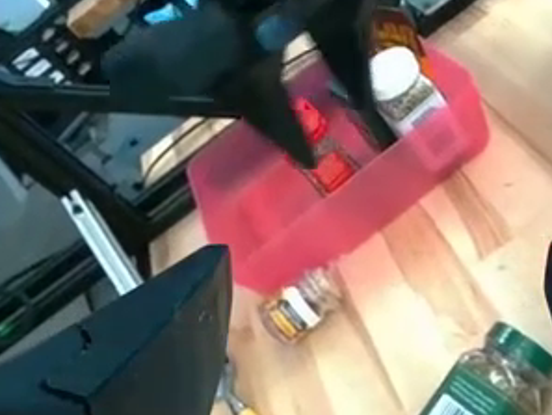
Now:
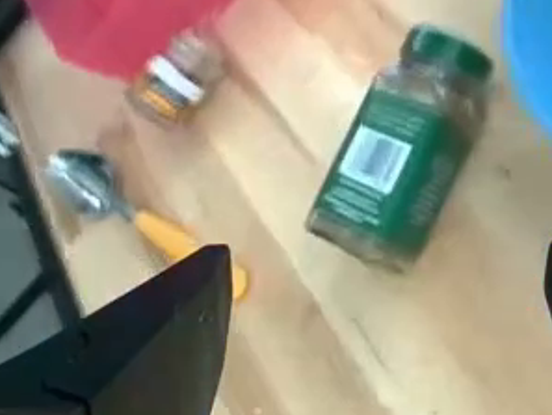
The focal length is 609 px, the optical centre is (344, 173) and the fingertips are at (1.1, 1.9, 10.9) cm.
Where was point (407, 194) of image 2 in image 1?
out of view
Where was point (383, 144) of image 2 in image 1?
[460, 414]
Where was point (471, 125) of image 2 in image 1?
[536, 412]
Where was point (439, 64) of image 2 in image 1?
[514, 357]
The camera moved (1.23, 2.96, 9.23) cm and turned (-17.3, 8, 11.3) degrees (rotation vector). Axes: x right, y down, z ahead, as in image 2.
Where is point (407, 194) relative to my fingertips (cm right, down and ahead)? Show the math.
Match in image 1: out of view, so can't triangulate
Depth: about 26.4 cm
Right of the camera = (x - centre x) * depth / focal length = (407 - 344) * 26.4 / 609 = 2.7 cm
Down from the camera = (y - centre y) * depth / focal length = (194 - 173) * 26.4 / 609 = 0.9 cm
From the fingertips = (right, down, depth) - fingertips = (2.7, 0.9, 26.4) - (1.1, 1.9, 10.9) = (1.6, -1.0, 15.5) cm
Between the fingers? no
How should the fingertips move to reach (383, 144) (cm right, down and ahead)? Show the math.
Match in image 1: (460, 414)
Lens distortion: small
With the camera's turn undone = (460, 414) rotated by (17.3, -8, -11.3) degrees = (393, 200)
Disparity in y = 200 - 144 = 56 px
Pixels from centre = 200 - 173 = 27 px
Depth = (focal length * move down - pixels from centre * move ahead) / disparity = (609 * 2.96 - 27 * 9.23) / 56 = (1802.64 - 249.21) / 56 = 1553.43 / 56 = 27.7 cm
Right of the camera = (x - centre x) * depth / focal length = (383 - 344) * 27.7 / 609 = 1.8 cm
Down from the camera = (y - centre y) * depth / focal length = (144 - 173) * 27.7 / 609 = -1.3 cm
From the fingertips = (right, down, depth) - fingertips = (1.8, -1.3, 27.7) - (1.1, 1.9, 10.9) = (0.7, -3.2, 16.8) cm
Between the fingers? no
